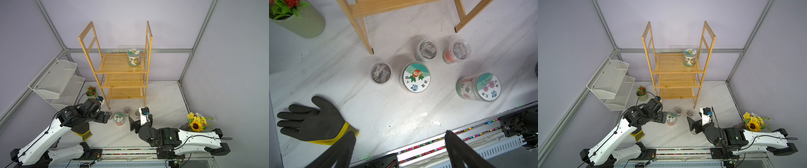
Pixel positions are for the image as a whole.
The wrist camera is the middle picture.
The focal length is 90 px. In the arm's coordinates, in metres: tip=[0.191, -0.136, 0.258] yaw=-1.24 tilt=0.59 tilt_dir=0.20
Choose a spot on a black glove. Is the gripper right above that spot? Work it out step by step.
Black glove: at (313, 121)
Where the gripper would land: (395, 106)
Gap right in the image ≈ -0.252 m
Gap up in the image ≈ -0.039 m
Image right, in the arm's axes = (cos(yaw), sin(yaw)) = (cos(-1.24), sin(-1.24)) = (0.325, -0.946)
Image up, in the arm's axes = (-sin(yaw), cos(yaw)) = (0.946, 0.325)
Move = gap right · image right + gap up · image up = -0.252 · (0.325, -0.946) + (-0.039) · (0.946, 0.325) = (-0.119, 0.226) m
Goal = tip + move = (0.191, -0.136) + (-0.119, 0.226) = (0.072, 0.090) m
Distance to move = √((-0.119)² + 0.226²) = 0.255 m
Lined up (within 0.02 m)? 0.255 ≥ 0.02, so no
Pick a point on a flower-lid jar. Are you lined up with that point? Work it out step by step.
Flower-lid jar: at (480, 87)
Where the gripper would land: (395, 106)
Gap right in the image ≈ 0.242 m
Gap up in the image ≈ 0.058 m
Image right, in the arm's axes = (cos(yaw), sin(yaw)) = (cos(-1.24), sin(-1.24)) = (0.325, -0.946)
Image up, in the arm's axes = (-sin(yaw), cos(yaw)) = (0.946, 0.325)
Move = gap right · image right + gap up · image up = 0.242 · (0.325, -0.946) + 0.058 · (0.946, 0.325) = (0.134, -0.210) m
Goal = tip + move = (0.191, -0.136) + (0.134, -0.210) = (0.325, -0.346) m
Distance to move = √(0.134² + (-0.210)²) = 0.249 m
Lined up (within 0.02 m)? 0.249 ≥ 0.02, so no
